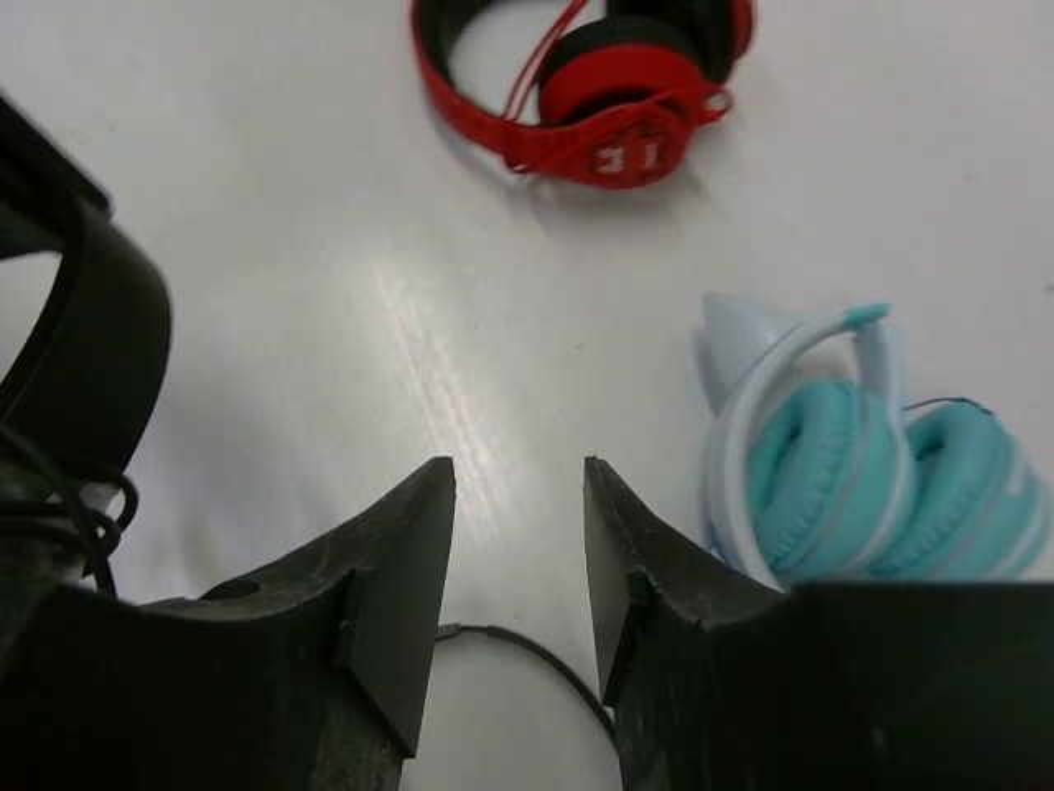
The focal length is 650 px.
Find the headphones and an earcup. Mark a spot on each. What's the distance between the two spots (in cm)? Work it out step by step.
Headphones: pixel (844, 490), depth ≈ 25.1 cm
Earcup: pixel (613, 61), depth ≈ 29.6 cm
Difference across the image ≈ 20.8 cm
Depth difference = 29.6 - 25.1 = 4.5 cm
Total distance = √(difference across the image² + depth difference²) = √(20.8² + 4.5²) = 21.3 cm
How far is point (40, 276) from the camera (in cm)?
33.6
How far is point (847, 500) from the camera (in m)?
0.251
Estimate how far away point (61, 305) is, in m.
0.119
